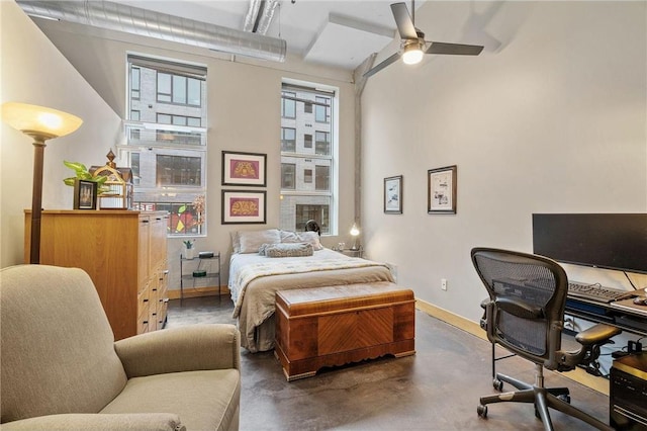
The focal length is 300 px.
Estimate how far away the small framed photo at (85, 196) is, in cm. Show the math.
Edges: (85, 180), (85, 209)
True span ≈ 20.1 cm
Apparent span = 209 - 180 = 29 px
Distance from the camera = focal length × true span / apparent span = 300 × 20.1 / 29 = 207.9 cm
